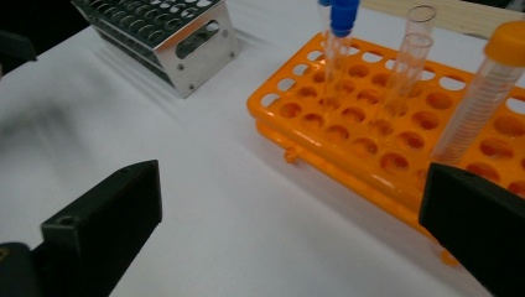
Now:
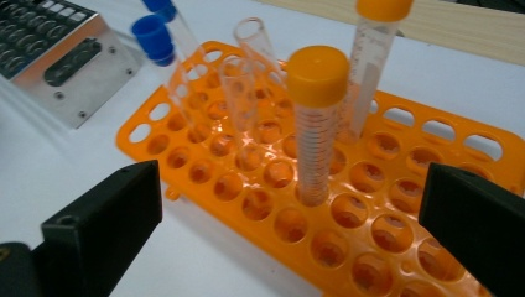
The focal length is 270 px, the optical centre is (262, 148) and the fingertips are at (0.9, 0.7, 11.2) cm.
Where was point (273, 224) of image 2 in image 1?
[412, 178]
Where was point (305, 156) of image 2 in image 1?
[472, 115]
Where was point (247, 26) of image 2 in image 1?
[420, 11]
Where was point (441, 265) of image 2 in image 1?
out of view
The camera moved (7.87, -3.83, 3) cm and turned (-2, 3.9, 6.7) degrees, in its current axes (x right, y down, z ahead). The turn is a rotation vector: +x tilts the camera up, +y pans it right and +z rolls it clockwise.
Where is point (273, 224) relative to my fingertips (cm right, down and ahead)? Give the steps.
In image 1: (412, 178)
Lens distortion: small
Without the rotation = (412, 178) rotated by (2, -3.9, -6.7) degrees = (390, 152)
Parallax in x = 390 − 273 = 117 px
Pixels from centre = 390 − 262 = 128 px
Depth = (focal length × move right − pixels from centre × move ahead) / parallax = (270 × 7.87 − 128 × 3) / 117 = (2124.9 − 384) / 117 = 1740.9 / 117 = 14.9 cm
Right of the camera = (x − centre x) × depth / focal length = (273 − 262) × 14.9 / 270 = 0.6 cm
Down from the camera = (y − centre y) × depth / focal length = (224 − 148) × 14.9 / 270 = 4.2 cm
Offset = (right, down, depth) − fingertips = (0.6, 4.2, 14.9) − (0.9, 0.7, 11.2) = (-0.3, 3.5, 3.7) cm
Between the fingers? no
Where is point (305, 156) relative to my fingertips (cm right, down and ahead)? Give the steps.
In image 1: (472, 115)
Lens distortion: small
Without the rotation = (472, 115) rotated by (2, -3.9, -6.7) degrees = (440, 85)
Parallax in x = 440 − 305 = 135 px
Pixels from centre = 440 − 262 = 178 px
Depth = (focal length × move right − pixels from centre × move ahead) / parallax = (270 × 7.87 − 178 × 3) / 135 = (2124.9 − 534) / 135 = 1590.9 / 135 = 11.8 cm
Right of the camera = (x − centre x) × depth / focal length = (305 − 262) × 11.8 / 270 = 1.9 cm
Down from the camera = (y − centre y) × depth / focal length = (156 − 148) × 11.8 / 270 = 0.3 cm
Offset = (right, down, depth) − fingertips = (1.9, 0.3, 11.8) − (0.9, 0.7, 11.2) = (1.0, -0.4, 0.6) cm
Between the fingers? maybe
